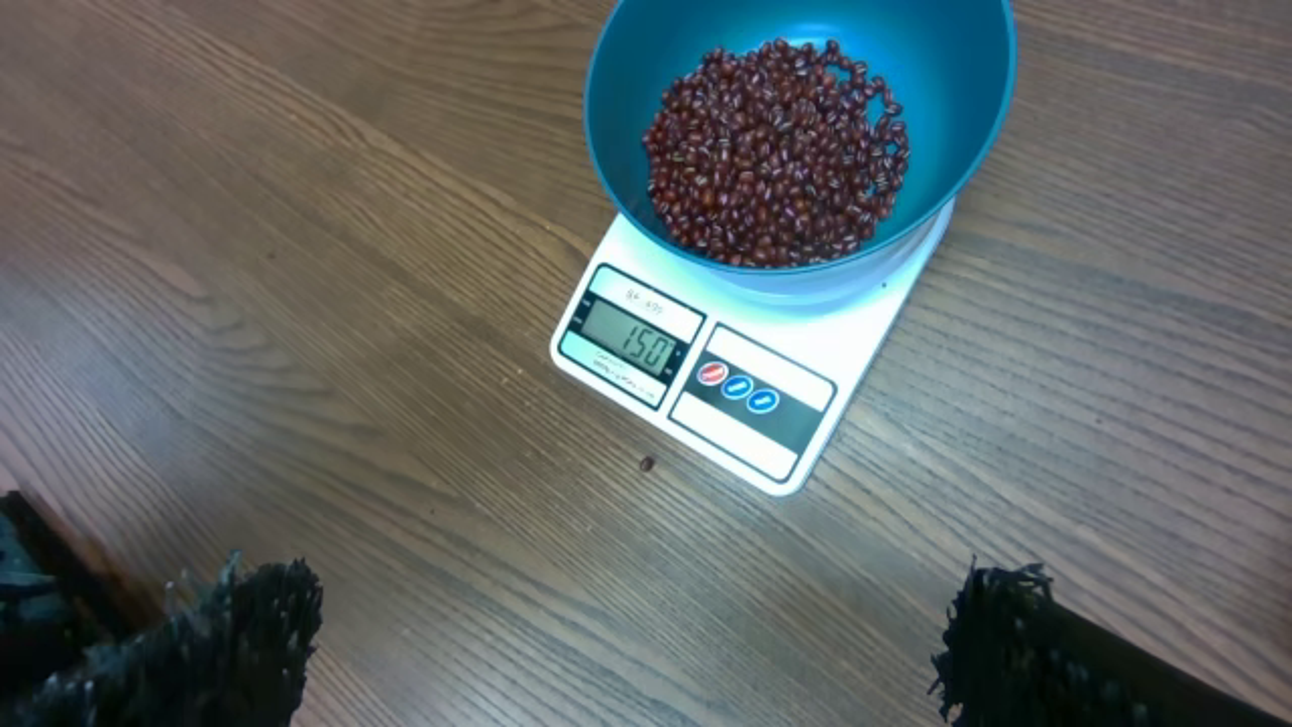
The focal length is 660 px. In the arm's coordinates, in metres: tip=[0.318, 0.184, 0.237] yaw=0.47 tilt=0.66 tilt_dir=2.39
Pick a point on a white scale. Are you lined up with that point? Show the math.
White scale: at (729, 354)
Where the gripper would land, going straight down: (770, 520)
Gap right in the picture ≈ -0.016 m
Gap up in the picture ≈ 0.082 m
Picture right, in the arm's axes = (cos(yaw), sin(yaw)) = (cos(0.47), sin(0.47)) = (0.892, 0.453)
Picture up, in the arm's axes = (-sin(yaw), cos(yaw)) = (-0.453, 0.892)
Move = gap right * picture right + gap up * picture up = -0.016 * (0.892, 0.453) + 0.082 * (-0.453, 0.892) = (-0.051, 0.066) m
New position = tip + move = (0.318, 0.184) + (-0.051, 0.066) = (0.267, 0.250) m
Distance to move = sqrt((-0.051)^2 + 0.066^2) = 0.083 m
Lined up (within 0.02 m)? 0.083 >= 0.02, so no
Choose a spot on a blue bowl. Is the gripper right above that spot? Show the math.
Blue bowl: at (935, 43)
Where the gripper would land, going straight down: (770, 520)
Gap right in the picture ≈ 0.082 m
Gap up in the picture ≈ 0.207 m
Picture right, in the arm's axes = (cos(yaw), sin(yaw)) = (cos(0.47), sin(0.47)) = (0.892, 0.453)
Picture up, in the arm's axes = (-sin(yaw), cos(yaw)) = (-0.453, 0.892)
Move = gap right * picture right + gap up * picture up = 0.082 * (0.892, 0.453) + 0.207 * (-0.453, 0.892) = (-0.021, 0.222) m
New position = tip + move = (0.318, 0.184) + (-0.021, 0.222) = (0.297, 0.406) m
Distance to move = sqrt((-0.021)^2 + 0.222^2) = 0.223 m
Lined up (within 0.02 m)? 0.223 >= 0.02, so no
